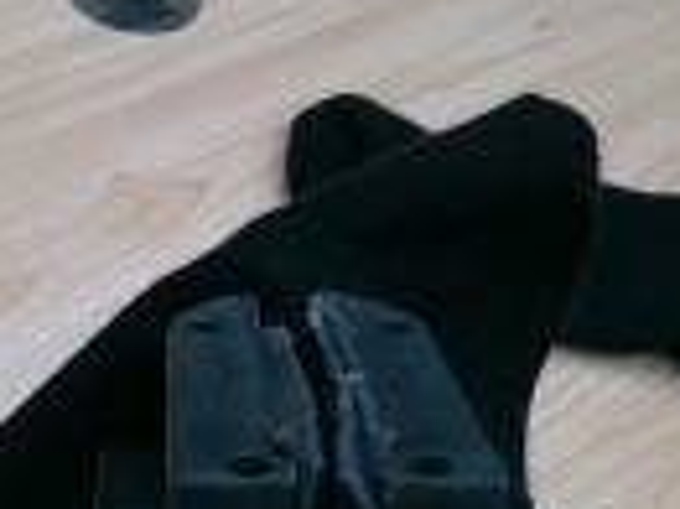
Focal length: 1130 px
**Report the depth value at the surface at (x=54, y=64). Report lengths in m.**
That's 0.368 metres.

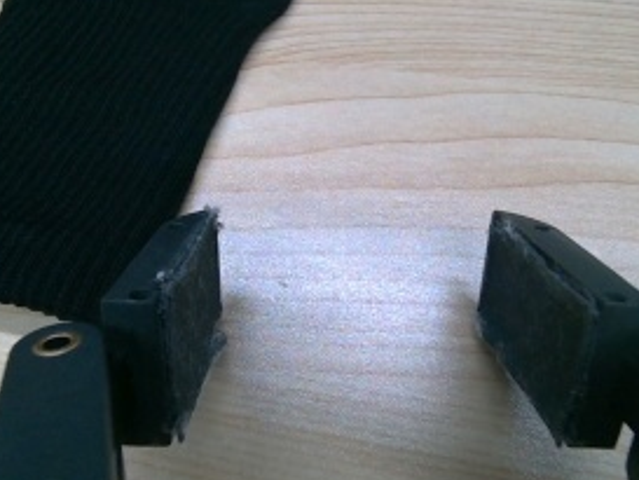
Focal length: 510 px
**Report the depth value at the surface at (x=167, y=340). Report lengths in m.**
That's 0.063 metres.

